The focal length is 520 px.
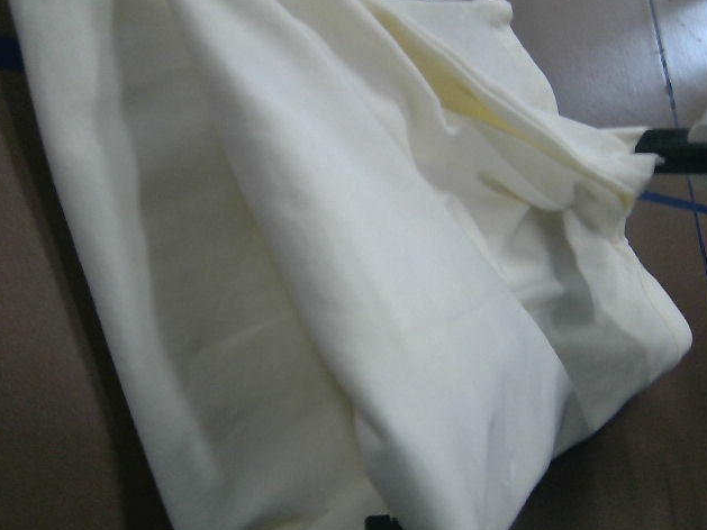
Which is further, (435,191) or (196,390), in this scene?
(435,191)

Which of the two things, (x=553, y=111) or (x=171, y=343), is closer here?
(x=171, y=343)

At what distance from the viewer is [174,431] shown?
0.150m

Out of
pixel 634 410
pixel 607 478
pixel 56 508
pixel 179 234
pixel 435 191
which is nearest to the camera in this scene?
pixel 56 508

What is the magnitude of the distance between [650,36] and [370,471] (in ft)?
1.927

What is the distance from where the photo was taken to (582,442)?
30.5cm

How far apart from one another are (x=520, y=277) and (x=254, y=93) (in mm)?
180

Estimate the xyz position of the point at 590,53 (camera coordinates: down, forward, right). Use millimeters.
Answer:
(-176, 433, 196)

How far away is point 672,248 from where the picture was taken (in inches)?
18.24

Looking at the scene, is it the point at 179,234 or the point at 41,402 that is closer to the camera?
the point at 41,402

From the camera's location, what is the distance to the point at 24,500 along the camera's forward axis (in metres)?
0.132

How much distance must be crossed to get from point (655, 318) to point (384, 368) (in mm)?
247

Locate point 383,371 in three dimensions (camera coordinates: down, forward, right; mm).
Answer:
(30, 146, 8)

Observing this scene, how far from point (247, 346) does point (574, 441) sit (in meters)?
0.208

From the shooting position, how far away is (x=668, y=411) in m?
0.389

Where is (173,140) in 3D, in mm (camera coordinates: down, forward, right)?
(-39, 165, -57)

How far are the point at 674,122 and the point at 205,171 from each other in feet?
1.788

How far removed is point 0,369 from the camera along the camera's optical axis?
0.134 metres

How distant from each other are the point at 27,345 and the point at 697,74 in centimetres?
75.5

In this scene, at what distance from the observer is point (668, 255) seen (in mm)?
451

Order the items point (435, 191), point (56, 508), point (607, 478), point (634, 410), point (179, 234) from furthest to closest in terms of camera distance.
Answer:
point (634, 410)
point (607, 478)
point (435, 191)
point (179, 234)
point (56, 508)

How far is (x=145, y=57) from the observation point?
0.542ft

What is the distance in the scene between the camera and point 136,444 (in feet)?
0.498
